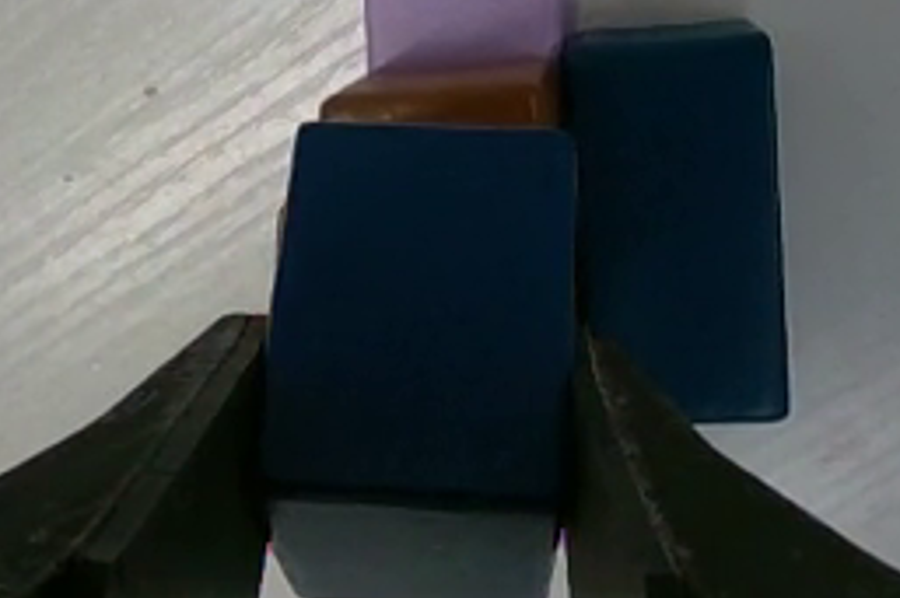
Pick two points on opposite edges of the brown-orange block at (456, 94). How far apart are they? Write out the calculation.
True size ≈ 3.0 cm
Edges: (330, 94), (558, 94)
Size in the image = 558 - 330 = 228 px
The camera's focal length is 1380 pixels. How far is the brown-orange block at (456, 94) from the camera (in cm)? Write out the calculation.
Distance = focal length × true size / size in the image = 1380 × 3.0 / 228 = 18.2 cm
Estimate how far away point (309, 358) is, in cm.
13.0
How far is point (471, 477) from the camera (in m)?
0.13
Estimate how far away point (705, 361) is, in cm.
20.8
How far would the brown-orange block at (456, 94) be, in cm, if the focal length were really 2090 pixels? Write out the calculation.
Distance = focal length × true size / size in the image = 2090 × 3.0 / 228 = 27.5 cm
